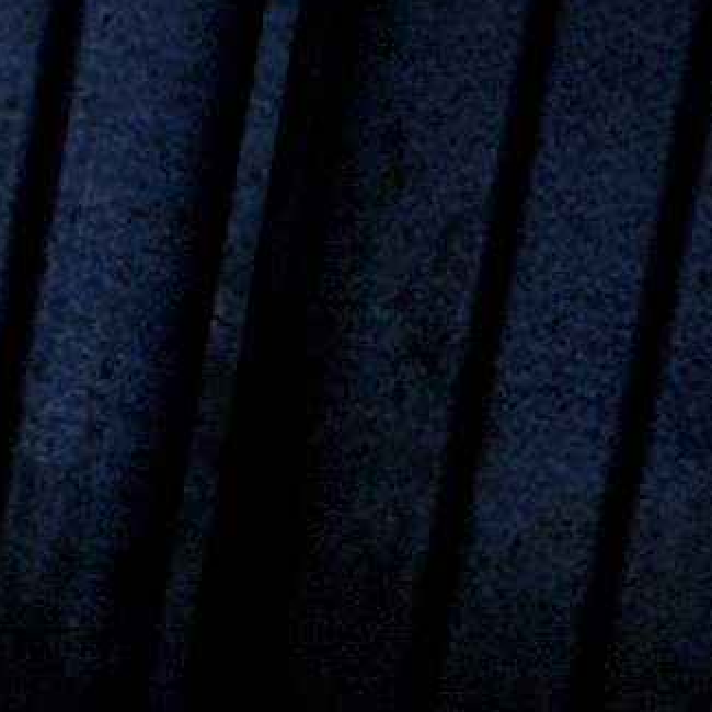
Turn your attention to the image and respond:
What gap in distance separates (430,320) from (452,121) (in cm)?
48

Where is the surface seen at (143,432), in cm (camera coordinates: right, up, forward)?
(-50, -19, 168)

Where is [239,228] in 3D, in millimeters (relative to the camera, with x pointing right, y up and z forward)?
(-253, 276, 1572)

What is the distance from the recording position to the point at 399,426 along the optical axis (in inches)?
66.2

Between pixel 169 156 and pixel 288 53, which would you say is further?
pixel 169 156

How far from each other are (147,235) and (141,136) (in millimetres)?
230

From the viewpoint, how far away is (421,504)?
1678 millimetres

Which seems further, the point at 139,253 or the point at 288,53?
the point at 139,253

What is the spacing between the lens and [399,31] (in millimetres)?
1703

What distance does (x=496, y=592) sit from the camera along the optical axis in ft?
5.49

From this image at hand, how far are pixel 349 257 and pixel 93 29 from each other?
0.79 meters

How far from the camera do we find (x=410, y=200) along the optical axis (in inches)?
66.7

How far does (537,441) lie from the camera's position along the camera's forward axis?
1.68m

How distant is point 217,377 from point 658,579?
1.17 metres

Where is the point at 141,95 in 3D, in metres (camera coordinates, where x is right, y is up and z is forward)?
(-0.50, 0.61, 1.70)

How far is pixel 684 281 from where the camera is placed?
169cm

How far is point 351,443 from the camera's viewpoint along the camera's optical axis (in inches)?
66.2

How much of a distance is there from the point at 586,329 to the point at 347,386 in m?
0.59

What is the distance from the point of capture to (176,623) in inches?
61.1

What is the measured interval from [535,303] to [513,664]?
89cm
